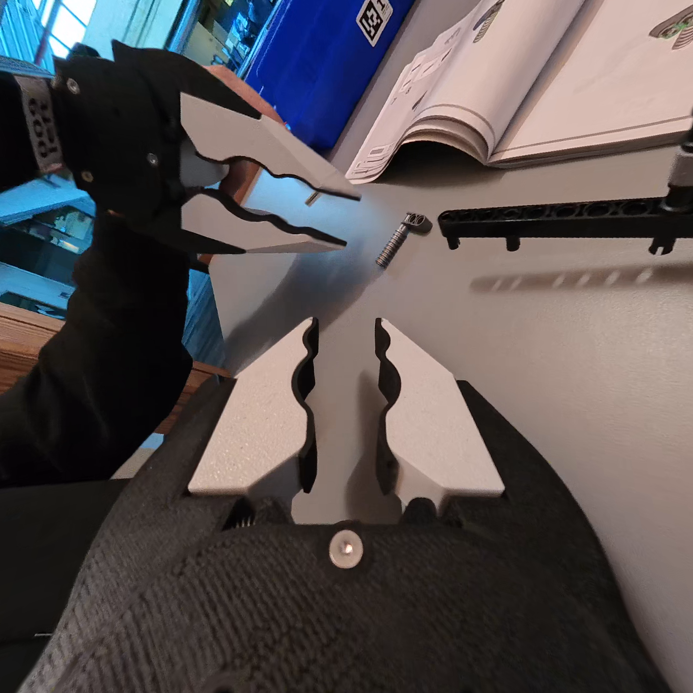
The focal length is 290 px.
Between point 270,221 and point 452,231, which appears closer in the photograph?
point 452,231

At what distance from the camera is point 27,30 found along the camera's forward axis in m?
3.793

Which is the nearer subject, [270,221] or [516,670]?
[516,670]

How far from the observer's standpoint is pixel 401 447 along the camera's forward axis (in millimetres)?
72

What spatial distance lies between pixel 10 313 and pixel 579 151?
3.345 ft

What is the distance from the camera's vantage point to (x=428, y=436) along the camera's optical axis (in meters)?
0.074

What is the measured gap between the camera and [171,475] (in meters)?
0.065

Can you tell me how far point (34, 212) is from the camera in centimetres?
438.2

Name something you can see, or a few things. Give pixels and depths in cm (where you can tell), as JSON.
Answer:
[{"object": "open instruction booklet", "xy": [524, 93], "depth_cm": 14.2}, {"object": "blue bin", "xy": [318, 68], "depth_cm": 30.6}, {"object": "small loose pin", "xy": [311, 197]}]

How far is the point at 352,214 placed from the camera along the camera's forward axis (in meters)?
0.256

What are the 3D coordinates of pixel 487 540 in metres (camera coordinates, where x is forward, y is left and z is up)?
(0.051, -0.025, -0.034)

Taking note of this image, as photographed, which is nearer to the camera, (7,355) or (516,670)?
(516,670)

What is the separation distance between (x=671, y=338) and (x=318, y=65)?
1.268ft

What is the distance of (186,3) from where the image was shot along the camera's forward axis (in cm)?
444.1

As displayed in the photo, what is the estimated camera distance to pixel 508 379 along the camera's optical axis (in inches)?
4.47

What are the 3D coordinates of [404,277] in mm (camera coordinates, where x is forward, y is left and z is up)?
(178, -36, 42)

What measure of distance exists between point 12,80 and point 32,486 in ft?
1.089

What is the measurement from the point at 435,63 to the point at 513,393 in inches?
11.04
